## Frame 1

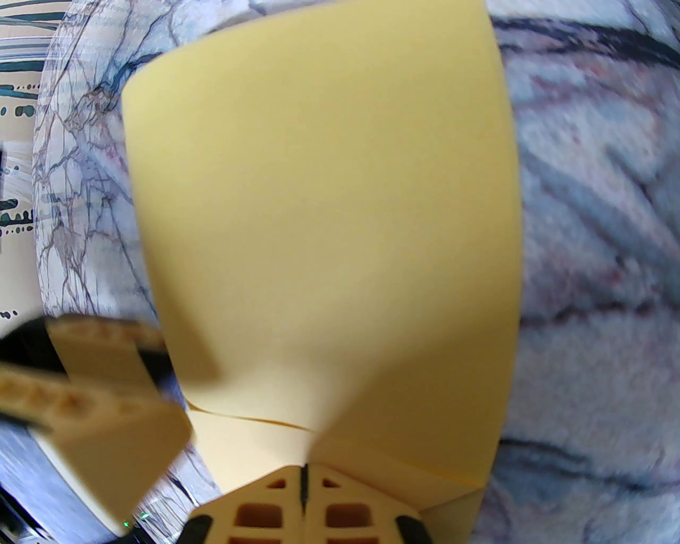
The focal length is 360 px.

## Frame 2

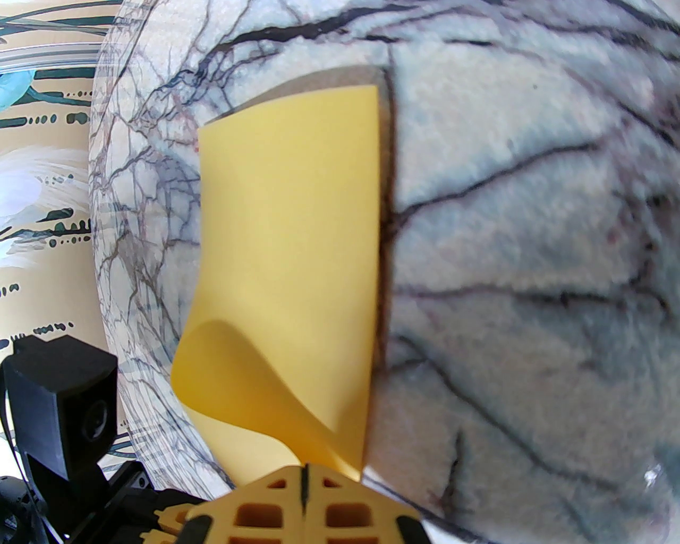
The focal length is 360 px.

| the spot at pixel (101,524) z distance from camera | 101 mm |
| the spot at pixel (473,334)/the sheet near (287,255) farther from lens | the sheet near (287,255) |
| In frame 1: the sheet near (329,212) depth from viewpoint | 69 mm |
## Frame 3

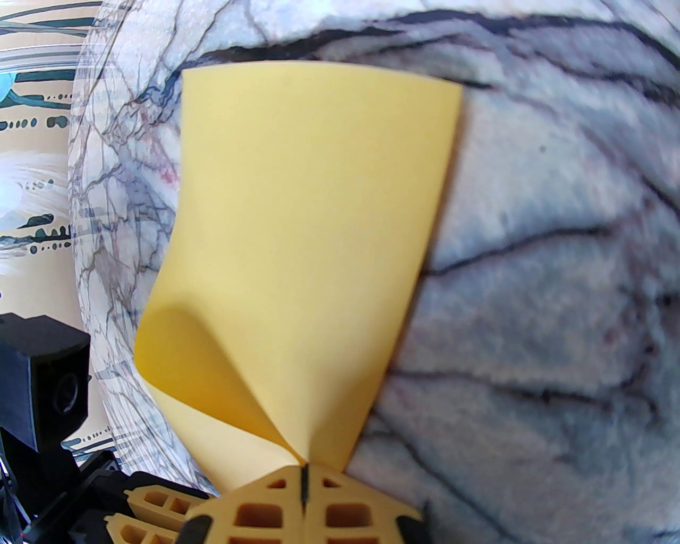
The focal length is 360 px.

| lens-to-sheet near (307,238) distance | 74 mm |
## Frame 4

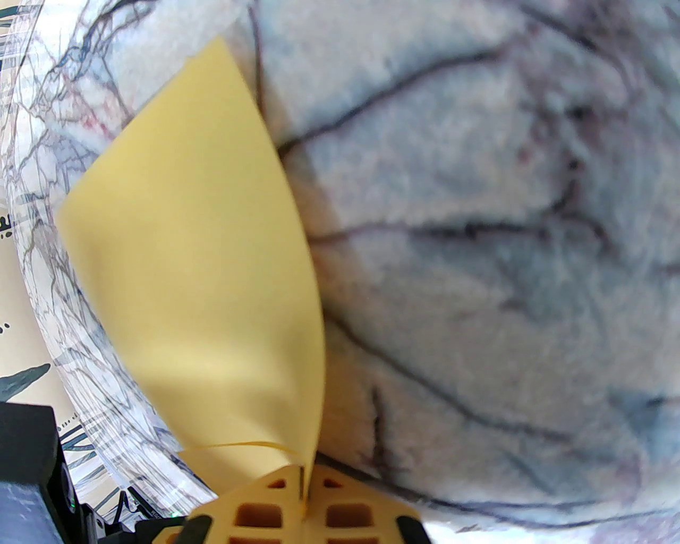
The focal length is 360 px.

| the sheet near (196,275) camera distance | 96 mm |
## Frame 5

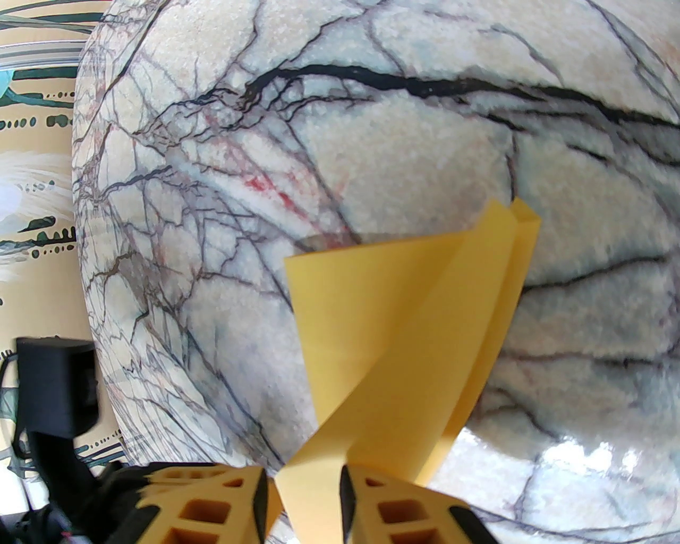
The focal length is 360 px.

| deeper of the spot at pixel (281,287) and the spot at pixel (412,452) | the spot at pixel (281,287) |
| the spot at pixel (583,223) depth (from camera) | 63 mm |
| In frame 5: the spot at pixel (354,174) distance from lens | 107 mm |
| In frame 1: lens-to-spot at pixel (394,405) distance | 70 mm |
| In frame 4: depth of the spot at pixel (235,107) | 69 mm |
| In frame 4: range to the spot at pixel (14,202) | 302 mm |
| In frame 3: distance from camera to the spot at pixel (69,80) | 430 mm |
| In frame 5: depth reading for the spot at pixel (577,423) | 69 mm |
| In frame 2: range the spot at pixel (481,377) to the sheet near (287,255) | 62 mm |
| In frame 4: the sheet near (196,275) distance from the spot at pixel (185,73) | 55 mm |
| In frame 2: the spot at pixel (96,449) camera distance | 105 mm |
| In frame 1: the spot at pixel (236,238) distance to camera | 84 mm |
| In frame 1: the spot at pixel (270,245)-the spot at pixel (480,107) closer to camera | the spot at pixel (480,107) |
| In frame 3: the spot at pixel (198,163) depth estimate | 101 mm |
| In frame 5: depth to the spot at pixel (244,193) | 145 mm |
